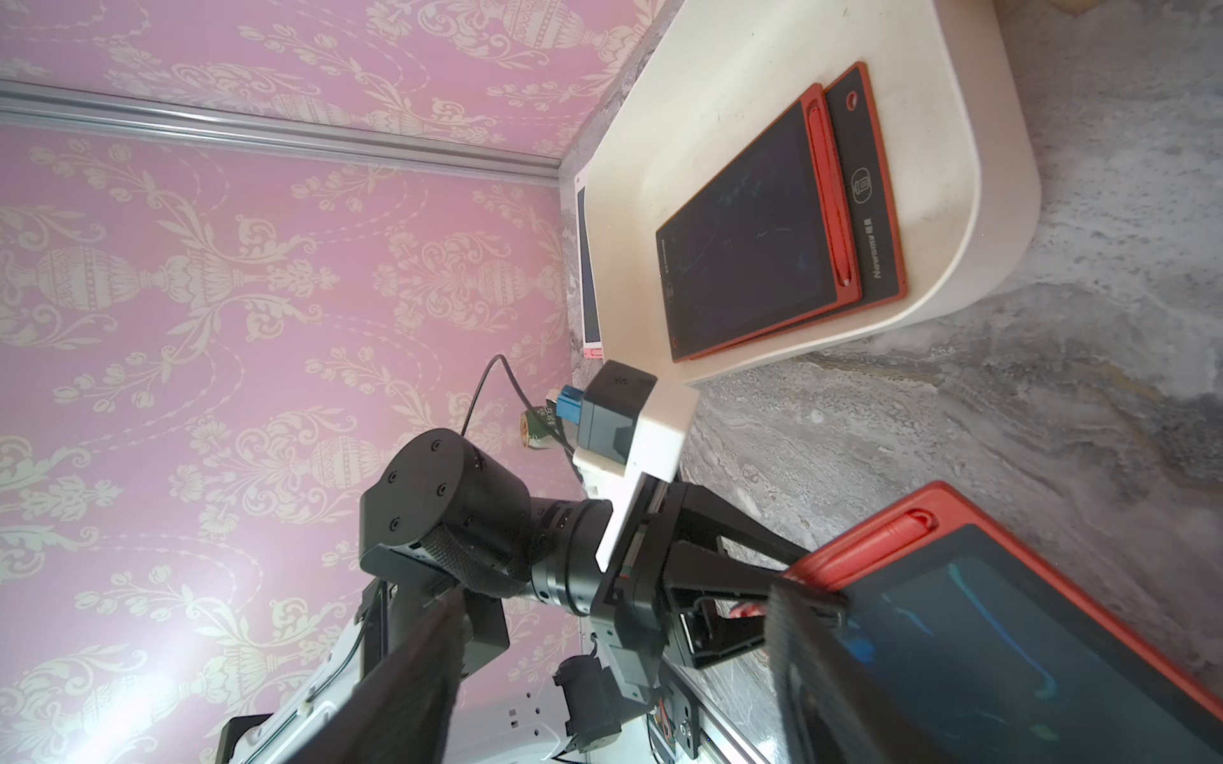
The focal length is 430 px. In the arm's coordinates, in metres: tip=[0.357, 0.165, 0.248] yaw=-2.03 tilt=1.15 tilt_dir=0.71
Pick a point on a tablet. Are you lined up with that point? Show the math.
Tablet: pixel (758, 261)
Going straight down, the gripper lands at: (947, 514)
Gap right in the image ≈ -0.192 m
Gap up in the image ≈ 0.113 m
Image right, in the arm's axes = (cos(yaw), sin(yaw)) = (cos(-2.03), sin(-2.03)) = (-0.443, -0.896)
Image up, in the arm's axes = (-sin(yaw), cos(yaw)) = (0.896, -0.443)
Move = gap right × image right + gap up × image up = -0.192 × (-0.443, -0.896) + 0.113 × (0.896, -0.443) = (0.186, 0.122) m
Target = tip + move = (0.357, 0.165) + (0.186, 0.122) = (0.543, 0.287) m
Distance to move = √(0.186² + 0.122²) = 0.222 m
Lined up (within 0.02 m)? 0.222 ≥ 0.02, so no
